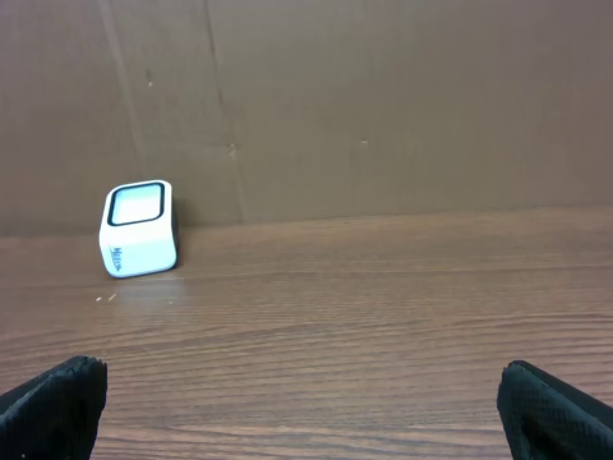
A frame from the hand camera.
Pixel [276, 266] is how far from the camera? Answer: 520 millimeters
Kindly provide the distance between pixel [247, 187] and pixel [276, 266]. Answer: 165 millimeters
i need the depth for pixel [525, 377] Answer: 85 millimeters
